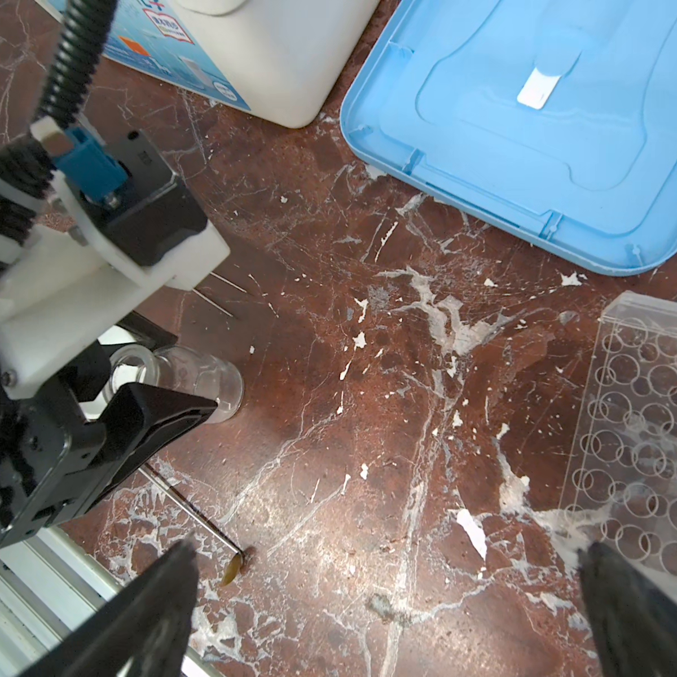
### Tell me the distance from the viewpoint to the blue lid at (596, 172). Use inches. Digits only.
10

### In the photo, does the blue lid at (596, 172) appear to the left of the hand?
No.

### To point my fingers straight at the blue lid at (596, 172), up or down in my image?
up

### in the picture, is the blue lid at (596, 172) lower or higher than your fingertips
Higher.

